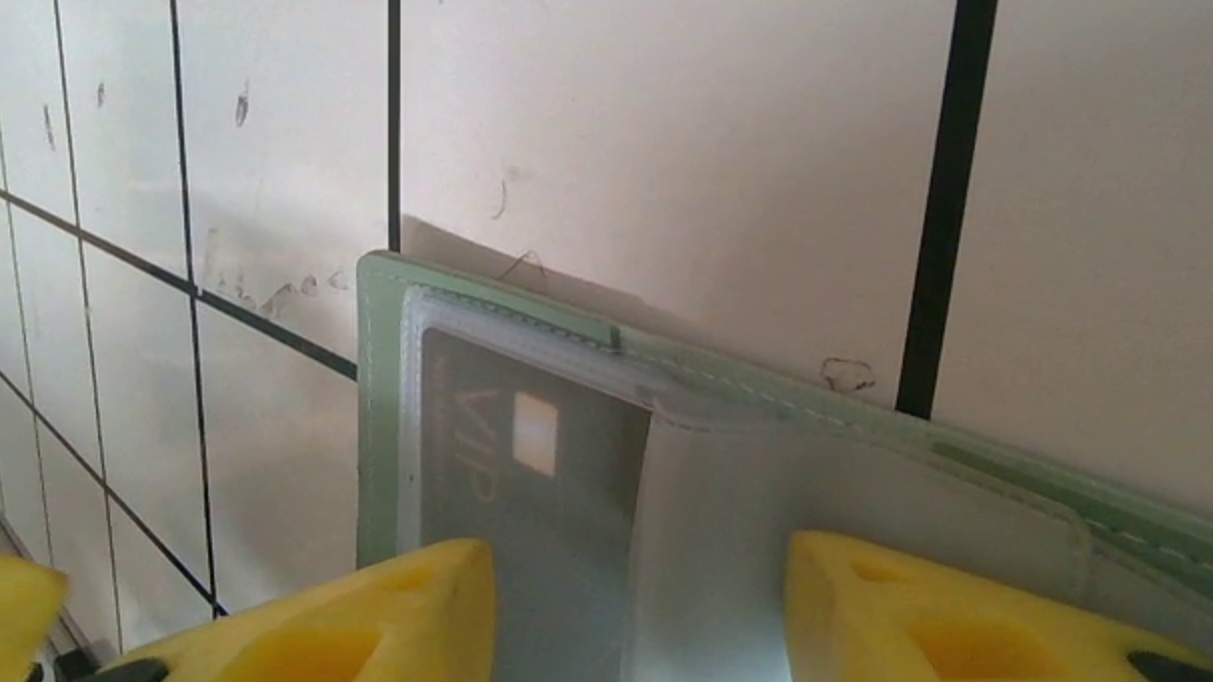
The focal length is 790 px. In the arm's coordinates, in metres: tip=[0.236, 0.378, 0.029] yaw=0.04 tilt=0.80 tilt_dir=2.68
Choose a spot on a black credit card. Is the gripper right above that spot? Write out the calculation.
Black credit card: pixel (531, 457)
Spot straight below the gripper: (699, 544)
Gap right in the image ~ -0.032 m
Gap up in the image ~ 0.005 m
Image right, in the arm's axes = (cos(yaw), sin(yaw)) = (cos(0.04), sin(0.04)) = (0.999, 0.040)
Image up, in the arm's axes = (-sin(yaw), cos(yaw)) = (-0.040, 0.999)
Move = gap right * image right + gap up * image up = -0.032 * (0.999, 0.040) + 0.005 * (-0.040, 0.999) = (-0.032, 0.004) m
Target = tip + move = (0.236, 0.378) + (-0.032, 0.004) = (0.204, 0.382) m
Distance to move = sqrt((-0.032)**2 + 0.004**2) = 0.032 m
Lined up (within 0.02 m)? 0.032 >= 0.02, so no
